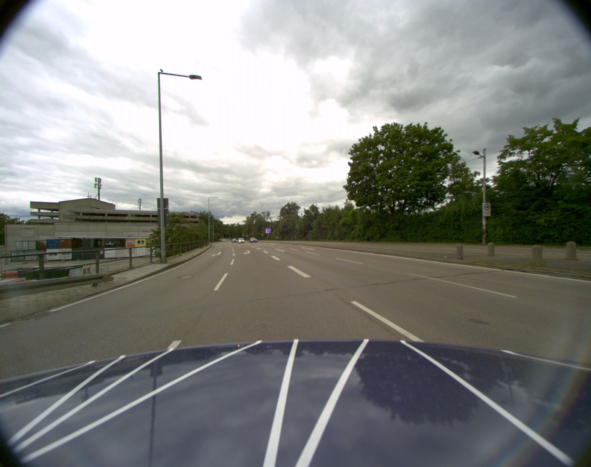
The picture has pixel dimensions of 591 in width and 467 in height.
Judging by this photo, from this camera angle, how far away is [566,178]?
47.9 ft

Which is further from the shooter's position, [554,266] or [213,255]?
[213,255]

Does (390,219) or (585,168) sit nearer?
(585,168)

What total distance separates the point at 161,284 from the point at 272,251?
1354cm

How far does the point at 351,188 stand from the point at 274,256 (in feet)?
56.1

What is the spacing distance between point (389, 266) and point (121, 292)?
10.5 m

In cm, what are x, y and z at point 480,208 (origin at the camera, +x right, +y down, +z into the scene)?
(1672, -249, 1884)

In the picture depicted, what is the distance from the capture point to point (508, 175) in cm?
1635

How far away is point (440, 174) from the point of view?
23.8 metres

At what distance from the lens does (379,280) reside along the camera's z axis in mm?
6997

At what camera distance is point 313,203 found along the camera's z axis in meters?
56.3

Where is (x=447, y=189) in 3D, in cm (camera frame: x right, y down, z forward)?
(1632, -501, 2255)

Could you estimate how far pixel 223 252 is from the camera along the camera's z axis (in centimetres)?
2301

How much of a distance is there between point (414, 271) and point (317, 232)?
40.8 m

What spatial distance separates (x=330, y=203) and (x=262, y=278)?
39377 mm

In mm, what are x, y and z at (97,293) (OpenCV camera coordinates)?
(-6272, 1819, 6552)

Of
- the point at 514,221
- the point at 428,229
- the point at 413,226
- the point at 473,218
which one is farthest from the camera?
the point at 413,226

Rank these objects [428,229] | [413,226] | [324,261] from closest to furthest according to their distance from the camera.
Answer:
[324,261]
[428,229]
[413,226]

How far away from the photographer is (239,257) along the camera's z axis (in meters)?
17.2

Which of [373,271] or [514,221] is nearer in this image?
[373,271]

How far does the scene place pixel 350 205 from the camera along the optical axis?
45.8 m

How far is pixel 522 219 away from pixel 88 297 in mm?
26231

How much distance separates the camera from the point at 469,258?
11228 millimetres
